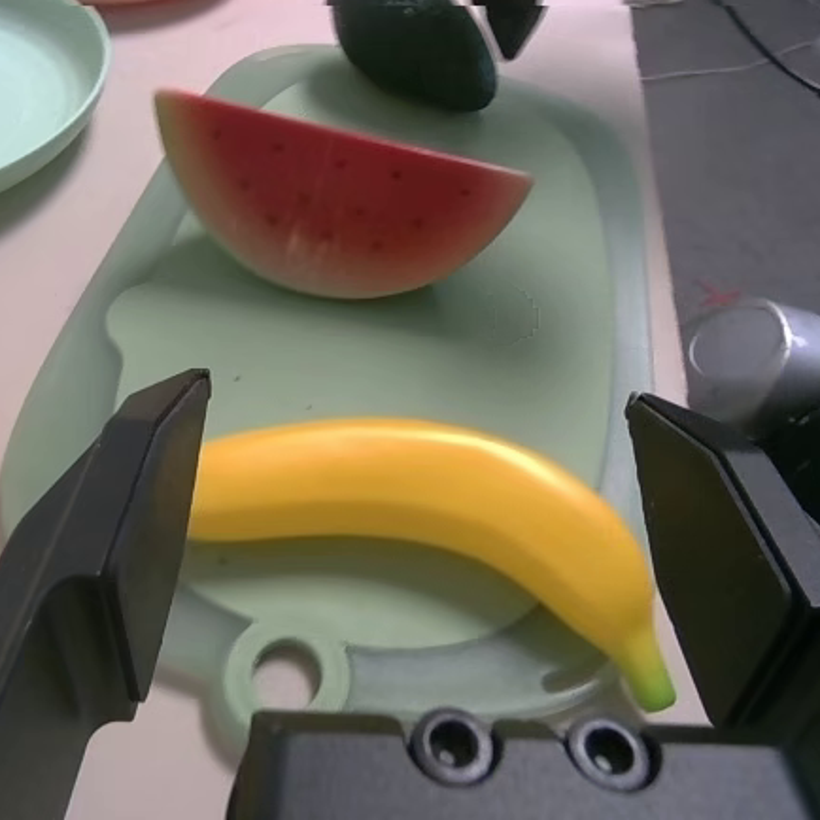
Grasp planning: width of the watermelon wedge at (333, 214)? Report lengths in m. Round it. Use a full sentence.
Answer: The span of the watermelon wedge at (333, 214) from edge to edge is 0.06 metres.
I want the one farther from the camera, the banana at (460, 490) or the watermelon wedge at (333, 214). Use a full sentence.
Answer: For the banana at (460, 490) versus the watermelon wedge at (333, 214), the deeper object is the watermelon wedge.
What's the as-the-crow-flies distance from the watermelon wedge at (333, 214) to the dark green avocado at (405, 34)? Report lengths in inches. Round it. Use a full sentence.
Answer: The distance of the watermelon wedge at (333, 214) from the dark green avocado at (405, 34) is about 6 inches.
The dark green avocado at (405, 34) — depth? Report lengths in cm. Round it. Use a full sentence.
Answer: From the viewpoint of this photo, the dark green avocado at (405, 34) is 35 centimetres away.
